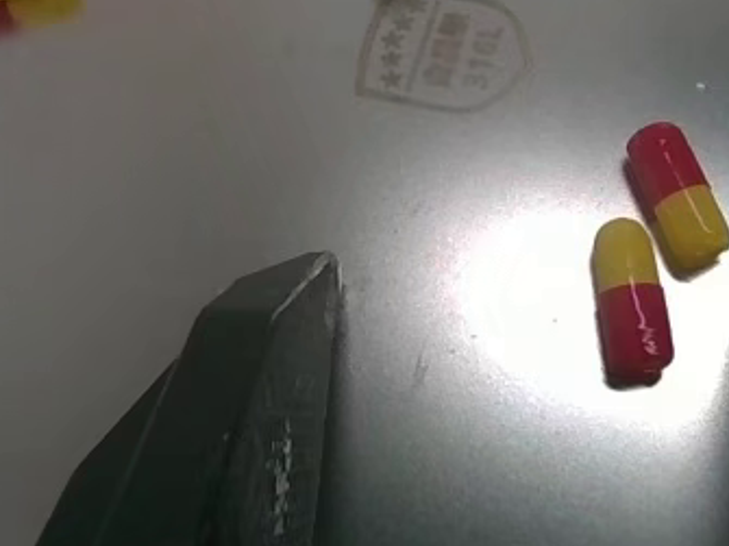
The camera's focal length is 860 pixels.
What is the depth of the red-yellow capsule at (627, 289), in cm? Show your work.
Real size ≈ 2.0 cm
Endpoints: (616, 221), (644, 384)
Size in the image = sqrt((644 - 616)^2 + (384 - 221)^2) = 165 px
Depth = focal length * real size / size in the image = 860 * 2.0 / 165 = 10.4 cm
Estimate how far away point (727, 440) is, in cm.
9.8
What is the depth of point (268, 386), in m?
0.076
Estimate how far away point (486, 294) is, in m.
0.107
